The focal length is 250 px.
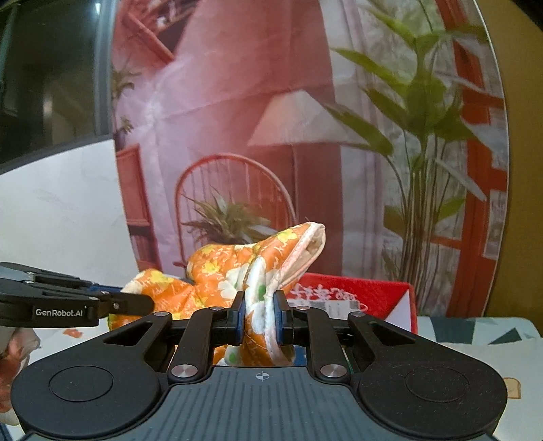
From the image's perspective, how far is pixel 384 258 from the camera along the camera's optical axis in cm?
55.5

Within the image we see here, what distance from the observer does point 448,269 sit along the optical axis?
1.549 ft

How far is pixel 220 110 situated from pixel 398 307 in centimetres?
63.3

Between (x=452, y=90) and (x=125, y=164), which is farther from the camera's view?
(x=125, y=164)

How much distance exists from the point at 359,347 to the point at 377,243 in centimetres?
53.9

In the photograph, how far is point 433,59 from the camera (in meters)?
0.344

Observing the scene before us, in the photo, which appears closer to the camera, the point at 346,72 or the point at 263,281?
the point at 263,281

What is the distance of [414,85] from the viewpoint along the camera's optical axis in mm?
393

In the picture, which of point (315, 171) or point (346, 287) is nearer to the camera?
point (346, 287)

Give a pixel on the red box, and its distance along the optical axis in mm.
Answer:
(373, 295), 340 mm

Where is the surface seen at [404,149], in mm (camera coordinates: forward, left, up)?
(457, -307, 188)

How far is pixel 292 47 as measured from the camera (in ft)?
1.593

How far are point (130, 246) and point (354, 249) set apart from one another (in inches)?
43.33

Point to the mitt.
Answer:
(238,271)

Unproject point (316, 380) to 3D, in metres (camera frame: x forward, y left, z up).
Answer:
(0.054, -0.013, -0.035)

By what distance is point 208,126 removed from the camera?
66.5 cm

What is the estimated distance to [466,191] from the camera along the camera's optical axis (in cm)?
40.8

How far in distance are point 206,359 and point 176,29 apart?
0.940m

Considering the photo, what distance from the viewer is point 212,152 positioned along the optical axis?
2.252ft
